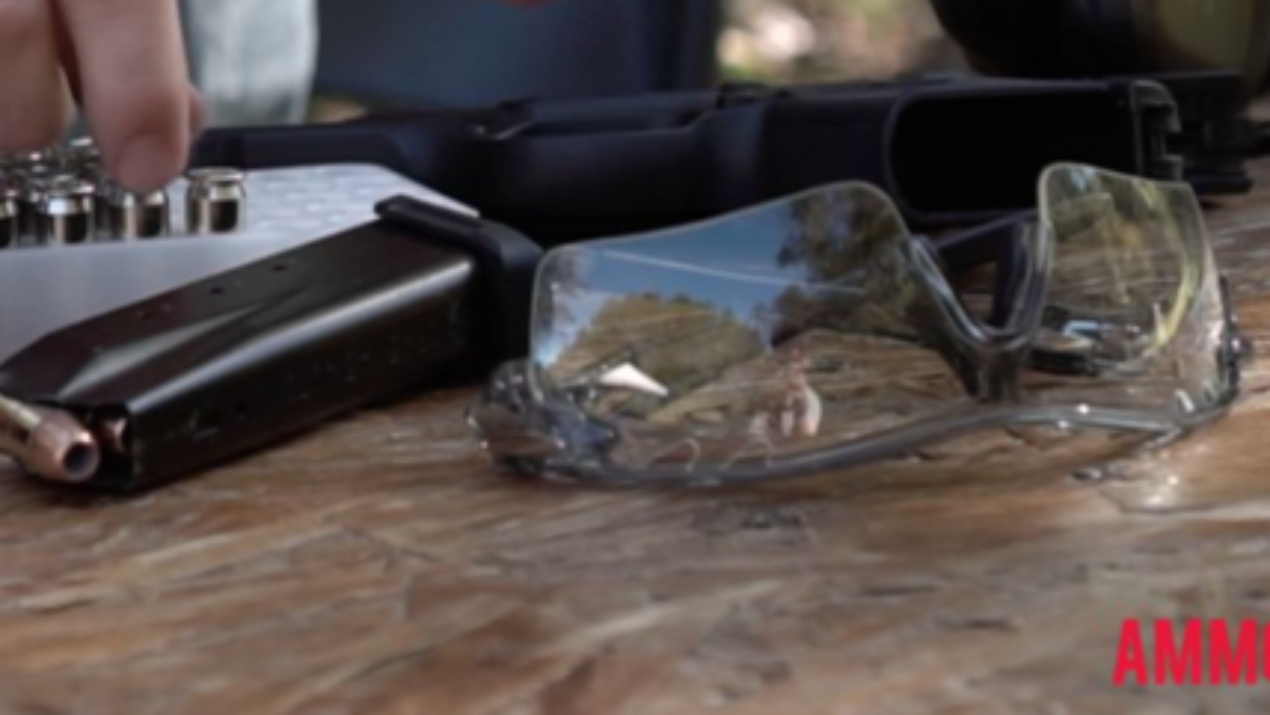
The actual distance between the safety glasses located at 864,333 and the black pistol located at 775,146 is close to 8.5 cm.
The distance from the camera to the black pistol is 80.8 cm.
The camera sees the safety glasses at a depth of 72.7 cm.
